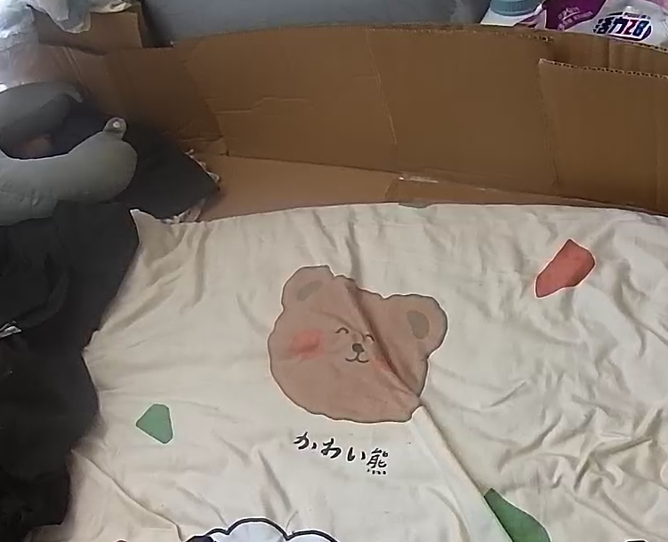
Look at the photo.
Between the spot at pixel (631, 40) and the spot at pixel (320, 11), which is at greater depth?
the spot at pixel (320, 11)

Find the real distance, not the image one, between the spot at pixel (320, 11) and the spot at pixel (237, 508).
about 564 millimeters

Depth of the spot at pixel (477, 169) from the viewer?
about 785 millimeters

From where this photo was taken, how far away is the spot at pixel (452, 82)?
about 710 millimeters

Which sits further from the lens, the spot at pixel (170, 428) or the spot at pixel (198, 67)?
the spot at pixel (198, 67)

